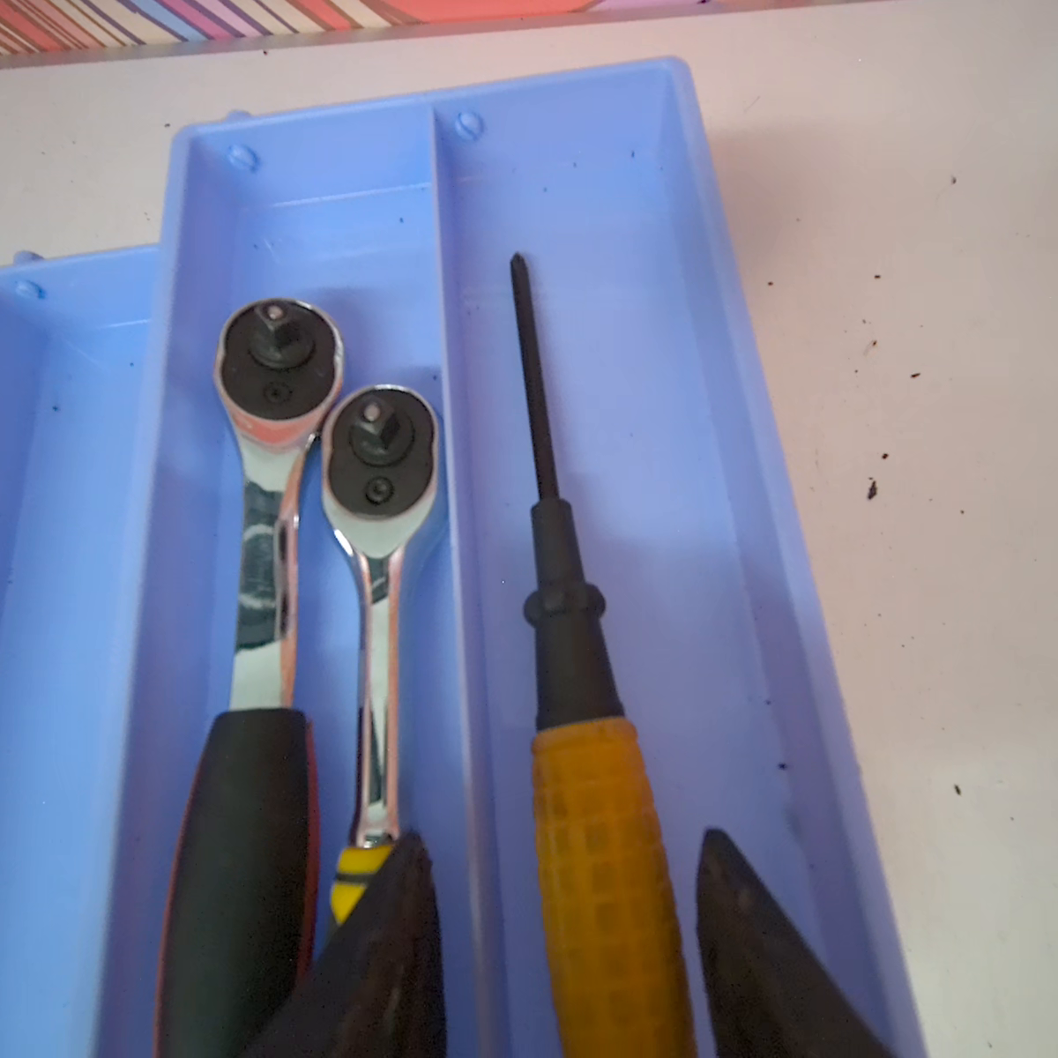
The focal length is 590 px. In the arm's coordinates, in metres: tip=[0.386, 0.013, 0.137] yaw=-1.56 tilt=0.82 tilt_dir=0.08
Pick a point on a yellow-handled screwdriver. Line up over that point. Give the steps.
Yellow-handled screwdriver: at (612, 923)
Where the gripper would land: (544, 866)
Error right in the image ≈ 0.010 m
Error up in the image ≈ -0.004 m
Image right, in the arm's axes = (cos(yaw), sin(yaw)) = (cos(-1.56), sin(-1.56)) = (0.011, -1.000)
Image up, in the arm's axes = (-sin(yaw), cos(yaw)) = (1.000, 0.011)
Move = error right × image right + error up × image up = 0.010 × (0.011, -1.000) + (-0.004) × (1.000, 0.011) = (-0.004, -0.010) m
Goal = tip + move = (0.386, 0.013) + (-0.004, -0.010) = (0.382, 0.003) m
Length of the move = √((-0.004)² + (-0.010)²) = 0.011 m
Lined up already (within 0.02 m)? 0.011 < 0.02, so yes
